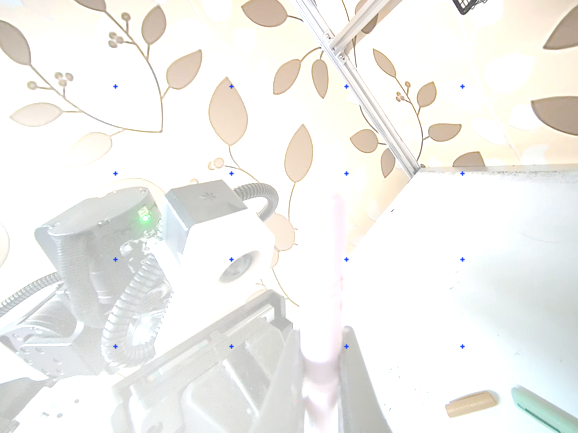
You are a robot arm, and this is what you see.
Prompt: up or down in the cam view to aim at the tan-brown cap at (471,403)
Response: Down, in its own frame.

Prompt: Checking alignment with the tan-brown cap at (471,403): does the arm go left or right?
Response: Easy: right.

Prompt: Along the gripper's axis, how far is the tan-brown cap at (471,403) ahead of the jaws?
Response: 4.2 inches or so.

